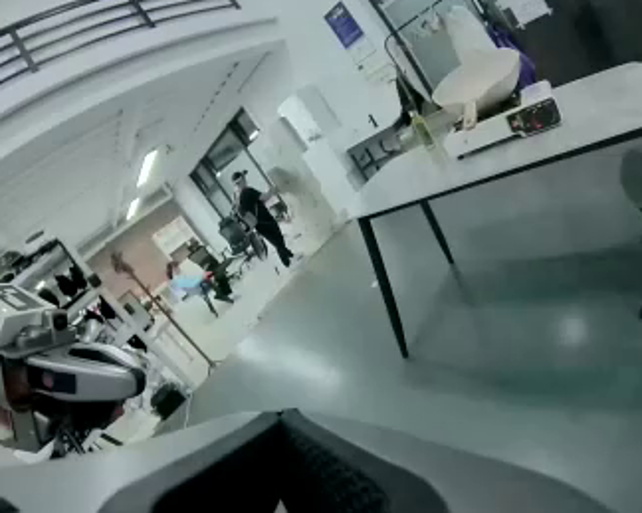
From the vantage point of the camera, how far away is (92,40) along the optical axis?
1.968 m

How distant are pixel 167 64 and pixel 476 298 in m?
3.244

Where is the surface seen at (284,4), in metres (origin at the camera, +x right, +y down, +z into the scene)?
(-0.350, -3.015, 2.994)

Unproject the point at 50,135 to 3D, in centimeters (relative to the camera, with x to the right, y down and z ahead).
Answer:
(-229.5, -109.4, 189.5)

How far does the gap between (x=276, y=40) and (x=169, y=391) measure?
13.332 feet

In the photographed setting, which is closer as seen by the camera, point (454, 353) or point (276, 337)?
point (454, 353)

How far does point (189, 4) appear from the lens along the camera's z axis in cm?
267.9

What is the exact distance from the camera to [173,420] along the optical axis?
210.2cm

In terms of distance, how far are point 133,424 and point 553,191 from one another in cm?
372.5

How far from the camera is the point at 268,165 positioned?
432.7 centimetres

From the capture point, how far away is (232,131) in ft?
14.933

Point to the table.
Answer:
(573, 115)

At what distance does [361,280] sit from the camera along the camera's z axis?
7.802 ft

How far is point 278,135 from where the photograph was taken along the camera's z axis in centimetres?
390.3

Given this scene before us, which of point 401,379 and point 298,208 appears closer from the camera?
point 401,379

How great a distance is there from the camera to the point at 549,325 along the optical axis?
3.417 ft

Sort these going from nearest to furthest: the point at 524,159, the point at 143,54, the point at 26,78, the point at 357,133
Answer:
the point at 524,159 → the point at 26,78 → the point at 143,54 → the point at 357,133

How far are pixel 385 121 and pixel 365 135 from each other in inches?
12.18
